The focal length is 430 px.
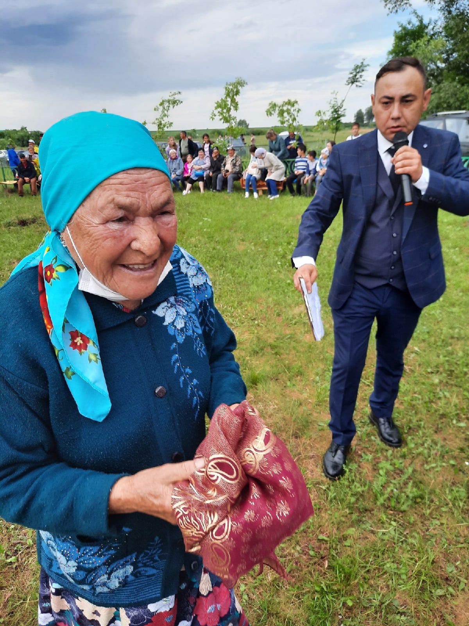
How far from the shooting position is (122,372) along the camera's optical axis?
121cm

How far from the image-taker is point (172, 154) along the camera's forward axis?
45.8 feet

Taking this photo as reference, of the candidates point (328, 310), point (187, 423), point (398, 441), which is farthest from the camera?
point (328, 310)

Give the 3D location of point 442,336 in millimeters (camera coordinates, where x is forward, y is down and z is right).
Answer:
(4762, 259, 2310)

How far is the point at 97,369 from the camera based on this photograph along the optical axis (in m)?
1.13

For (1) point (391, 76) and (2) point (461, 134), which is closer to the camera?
(1) point (391, 76)

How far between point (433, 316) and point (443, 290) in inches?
108

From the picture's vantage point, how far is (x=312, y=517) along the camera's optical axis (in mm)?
2742

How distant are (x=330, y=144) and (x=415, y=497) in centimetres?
1074

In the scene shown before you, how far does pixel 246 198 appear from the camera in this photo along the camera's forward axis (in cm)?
1227

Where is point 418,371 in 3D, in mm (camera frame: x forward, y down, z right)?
(4215, 579, 1810)

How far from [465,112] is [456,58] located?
702 inches

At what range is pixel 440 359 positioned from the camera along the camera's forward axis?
435cm

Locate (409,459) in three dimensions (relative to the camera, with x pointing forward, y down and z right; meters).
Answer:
(3.17, 1.08, 1.30)

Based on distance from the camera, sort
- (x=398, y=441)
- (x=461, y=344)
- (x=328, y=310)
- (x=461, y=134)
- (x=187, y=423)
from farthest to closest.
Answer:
(x=461, y=134) > (x=328, y=310) > (x=461, y=344) > (x=398, y=441) > (x=187, y=423)

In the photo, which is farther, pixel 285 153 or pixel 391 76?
pixel 285 153

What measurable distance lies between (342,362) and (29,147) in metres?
16.0

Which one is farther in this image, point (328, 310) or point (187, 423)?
point (328, 310)

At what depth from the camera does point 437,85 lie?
25.4m

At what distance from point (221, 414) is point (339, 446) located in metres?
2.20

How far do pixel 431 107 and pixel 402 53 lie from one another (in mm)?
4579

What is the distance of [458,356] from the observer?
14.4 ft

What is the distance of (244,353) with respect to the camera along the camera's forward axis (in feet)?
15.2
